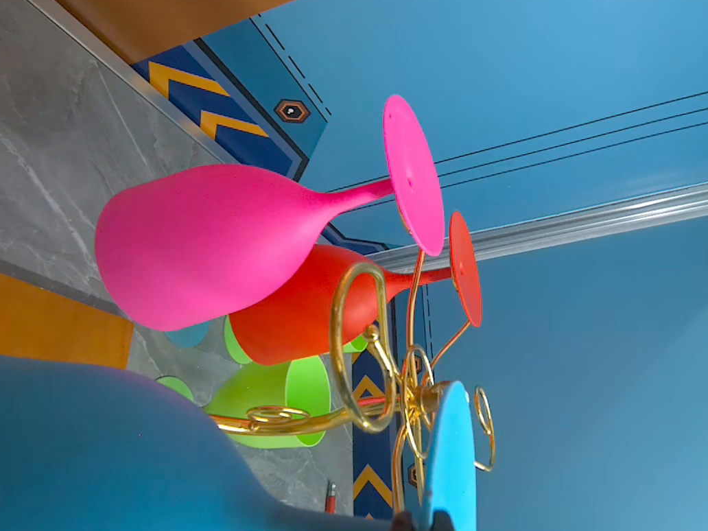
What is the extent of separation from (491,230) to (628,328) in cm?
31.8

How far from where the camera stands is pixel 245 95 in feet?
2.044

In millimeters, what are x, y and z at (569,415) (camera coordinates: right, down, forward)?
(391, 253, 780)

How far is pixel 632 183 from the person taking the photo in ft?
2.540

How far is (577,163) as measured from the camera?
73.1 centimetres

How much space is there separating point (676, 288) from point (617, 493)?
35.8cm

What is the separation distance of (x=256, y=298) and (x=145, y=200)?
7.2 centimetres

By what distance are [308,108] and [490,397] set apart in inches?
22.88

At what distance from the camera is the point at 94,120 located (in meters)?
0.499

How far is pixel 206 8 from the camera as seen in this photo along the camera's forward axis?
513mm

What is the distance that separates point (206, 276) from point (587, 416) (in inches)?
29.75

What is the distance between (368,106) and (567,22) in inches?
10.40

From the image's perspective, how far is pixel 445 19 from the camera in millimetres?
508

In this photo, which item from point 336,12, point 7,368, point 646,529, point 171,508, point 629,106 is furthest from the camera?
point 646,529

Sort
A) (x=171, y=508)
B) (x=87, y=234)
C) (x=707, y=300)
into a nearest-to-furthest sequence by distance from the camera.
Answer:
(x=171, y=508)
(x=87, y=234)
(x=707, y=300)

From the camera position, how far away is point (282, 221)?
24.5cm

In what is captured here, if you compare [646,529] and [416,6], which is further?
[646,529]

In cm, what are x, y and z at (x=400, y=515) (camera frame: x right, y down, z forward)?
(0.9, 4.5, 8.8)

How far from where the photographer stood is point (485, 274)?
94.1 cm

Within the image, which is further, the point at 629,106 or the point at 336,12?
the point at 629,106

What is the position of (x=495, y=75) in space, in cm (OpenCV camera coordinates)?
(18.5, -22.9, 57.5)

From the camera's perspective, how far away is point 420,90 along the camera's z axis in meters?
0.603

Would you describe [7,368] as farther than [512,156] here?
No
